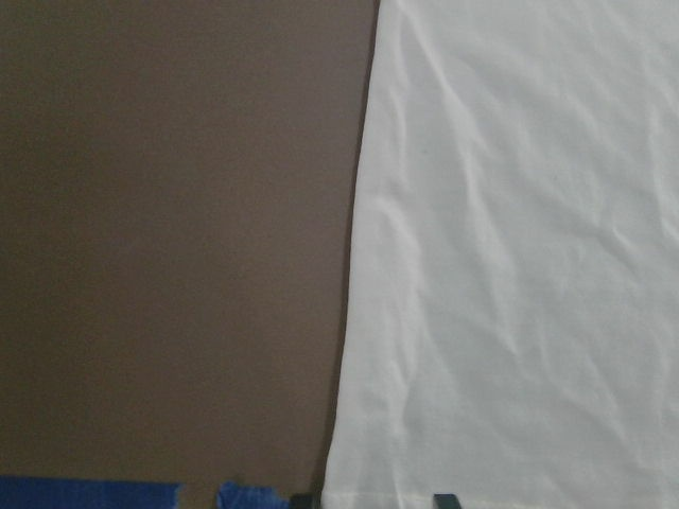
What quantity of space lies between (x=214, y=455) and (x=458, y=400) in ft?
0.275

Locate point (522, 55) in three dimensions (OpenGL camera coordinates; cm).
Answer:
(7.6, 8.4, -20.6)

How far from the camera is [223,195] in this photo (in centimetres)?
17.1

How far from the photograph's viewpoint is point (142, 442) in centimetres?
15.2

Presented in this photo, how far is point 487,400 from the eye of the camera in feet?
0.575

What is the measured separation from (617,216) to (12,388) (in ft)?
0.738

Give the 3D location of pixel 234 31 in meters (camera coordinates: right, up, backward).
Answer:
(-0.039, 0.084, -0.184)

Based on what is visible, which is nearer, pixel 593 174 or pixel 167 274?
pixel 167 274

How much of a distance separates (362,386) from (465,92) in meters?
0.121

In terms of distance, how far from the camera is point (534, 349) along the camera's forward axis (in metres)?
0.182

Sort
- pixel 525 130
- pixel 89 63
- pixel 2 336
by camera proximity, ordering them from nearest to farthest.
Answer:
pixel 2 336
pixel 89 63
pixel 525 130

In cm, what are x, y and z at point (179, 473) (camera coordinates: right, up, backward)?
(-5.0, -6.7, -15.3)

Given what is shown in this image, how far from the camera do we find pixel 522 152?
19.7 centimetres

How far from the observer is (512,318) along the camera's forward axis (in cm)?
18.3

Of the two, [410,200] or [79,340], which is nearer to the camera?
[79,340]

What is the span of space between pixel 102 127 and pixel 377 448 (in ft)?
0.468

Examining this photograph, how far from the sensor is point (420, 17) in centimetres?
19.9

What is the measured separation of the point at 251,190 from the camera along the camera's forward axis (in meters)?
0.174

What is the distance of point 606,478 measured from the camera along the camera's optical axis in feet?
0.587

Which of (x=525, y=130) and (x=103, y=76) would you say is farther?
(x=525, y=130)

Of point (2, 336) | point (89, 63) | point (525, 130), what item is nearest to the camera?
point (2, 336)

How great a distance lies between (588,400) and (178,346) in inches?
5.84

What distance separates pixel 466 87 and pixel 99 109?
0.450ft
